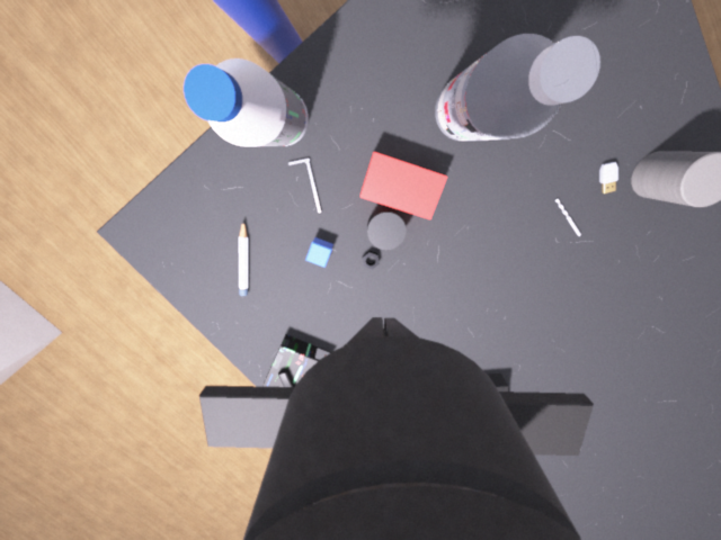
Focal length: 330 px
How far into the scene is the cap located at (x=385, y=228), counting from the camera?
14.5 in.
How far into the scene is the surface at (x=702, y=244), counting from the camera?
15.8 in.
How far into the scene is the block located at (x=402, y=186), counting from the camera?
13.8 in.
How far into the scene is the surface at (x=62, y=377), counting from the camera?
56.8 in.
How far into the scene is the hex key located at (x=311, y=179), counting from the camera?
14.9 in.
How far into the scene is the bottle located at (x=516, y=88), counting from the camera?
7.8 in.
